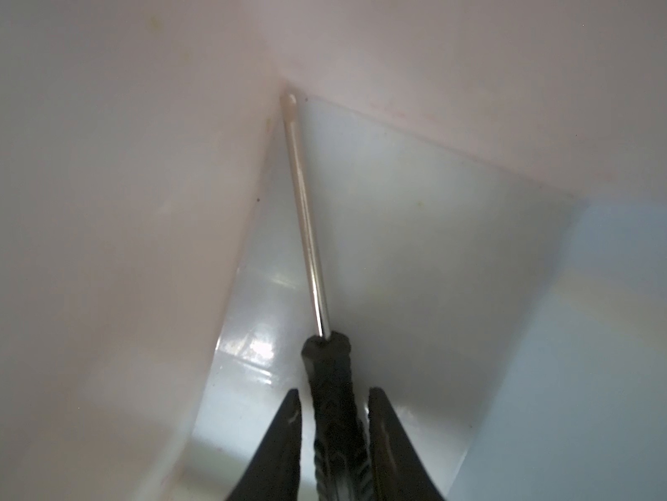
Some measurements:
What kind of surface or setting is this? It's the inside of a pale, smooth, slightly shiny container with raised sides.
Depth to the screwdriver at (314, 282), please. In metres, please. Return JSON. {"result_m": 0.096}
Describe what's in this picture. A screwdriver with a black handle and a thin metal shaft lies in a pale bin, with its handle between two dark gripper fingers.
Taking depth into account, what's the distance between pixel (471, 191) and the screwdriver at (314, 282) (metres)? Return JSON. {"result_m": 0.058}
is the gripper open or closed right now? Partly open, around the handle
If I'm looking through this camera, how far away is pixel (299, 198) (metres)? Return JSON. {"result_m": 0.093}
